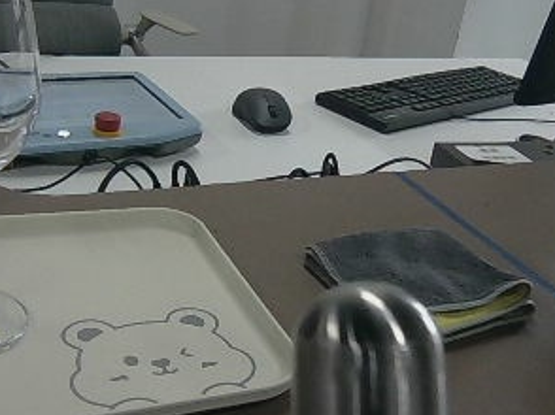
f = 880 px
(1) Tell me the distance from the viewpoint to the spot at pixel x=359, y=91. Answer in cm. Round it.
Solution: 137 centimetres.
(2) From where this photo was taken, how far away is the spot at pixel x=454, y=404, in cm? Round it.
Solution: 50 centimetres.
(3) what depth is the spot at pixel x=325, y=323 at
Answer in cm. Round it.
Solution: 11 centimetres.
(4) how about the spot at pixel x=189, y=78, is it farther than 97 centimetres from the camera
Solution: Yes.
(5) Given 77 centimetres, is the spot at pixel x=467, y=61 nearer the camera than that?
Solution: No.
